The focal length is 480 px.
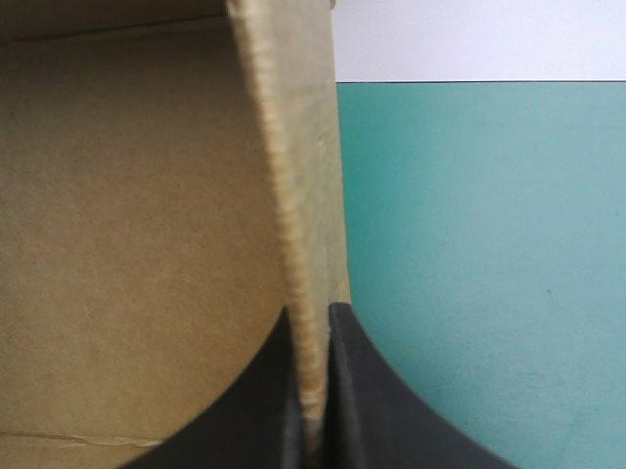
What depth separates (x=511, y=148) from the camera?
0.462 meters

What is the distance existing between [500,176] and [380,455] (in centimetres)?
42.6

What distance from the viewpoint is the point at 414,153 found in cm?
48.9

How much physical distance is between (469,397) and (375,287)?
0.377 ft

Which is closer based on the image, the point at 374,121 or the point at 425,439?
the point at 425,439

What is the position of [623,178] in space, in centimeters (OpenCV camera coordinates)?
(26.3, -2.8, 41.2)

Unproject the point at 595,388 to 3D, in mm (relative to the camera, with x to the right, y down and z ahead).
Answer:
(202, 126, 348)

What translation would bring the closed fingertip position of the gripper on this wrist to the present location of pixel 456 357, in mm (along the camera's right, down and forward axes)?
(113, 84, 264)

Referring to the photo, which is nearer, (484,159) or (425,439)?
(425,439)

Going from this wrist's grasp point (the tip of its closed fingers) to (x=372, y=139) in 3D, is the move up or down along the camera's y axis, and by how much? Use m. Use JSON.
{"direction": "up", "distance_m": 0.109}

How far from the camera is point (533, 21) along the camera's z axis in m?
0.507

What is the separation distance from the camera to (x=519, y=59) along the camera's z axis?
0.506m

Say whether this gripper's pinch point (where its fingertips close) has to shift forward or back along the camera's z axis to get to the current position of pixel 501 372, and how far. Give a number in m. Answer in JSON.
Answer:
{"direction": "forward", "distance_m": 0.250}

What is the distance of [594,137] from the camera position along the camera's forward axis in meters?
0.441

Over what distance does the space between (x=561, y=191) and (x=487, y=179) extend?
6.2 centimetres

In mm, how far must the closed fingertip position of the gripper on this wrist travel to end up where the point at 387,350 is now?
300

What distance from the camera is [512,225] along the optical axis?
422mm

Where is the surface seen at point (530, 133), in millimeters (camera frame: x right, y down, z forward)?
(208, -75, 464)

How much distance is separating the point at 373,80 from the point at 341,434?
20.78 inches

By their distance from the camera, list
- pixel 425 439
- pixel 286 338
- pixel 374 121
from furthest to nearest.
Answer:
1. pixel 374 121
2. pixel 286 338
3. pixel 425 439

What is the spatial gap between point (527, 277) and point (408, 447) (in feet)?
1.221

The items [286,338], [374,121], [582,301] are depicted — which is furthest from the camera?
[374,121]

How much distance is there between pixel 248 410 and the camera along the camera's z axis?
0.074 m

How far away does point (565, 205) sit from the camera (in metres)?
0.415

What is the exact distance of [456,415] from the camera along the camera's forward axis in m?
0.368

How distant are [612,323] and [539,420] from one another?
90 mm

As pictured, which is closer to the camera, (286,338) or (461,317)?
(286,338)
